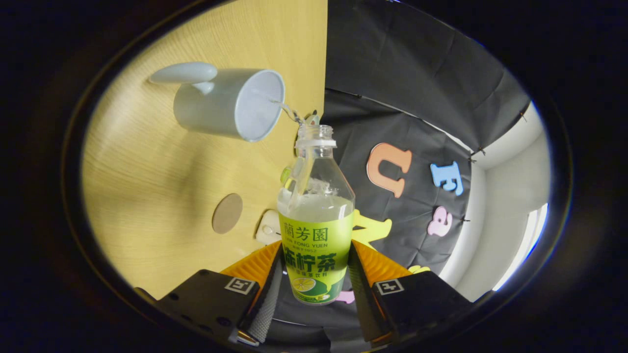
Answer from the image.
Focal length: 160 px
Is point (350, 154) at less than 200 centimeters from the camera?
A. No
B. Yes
B.
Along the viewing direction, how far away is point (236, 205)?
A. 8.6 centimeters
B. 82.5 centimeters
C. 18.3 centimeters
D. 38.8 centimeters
D.
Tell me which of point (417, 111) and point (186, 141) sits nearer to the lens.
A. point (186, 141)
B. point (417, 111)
A.
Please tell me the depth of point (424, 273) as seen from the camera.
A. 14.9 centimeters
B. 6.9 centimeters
B.
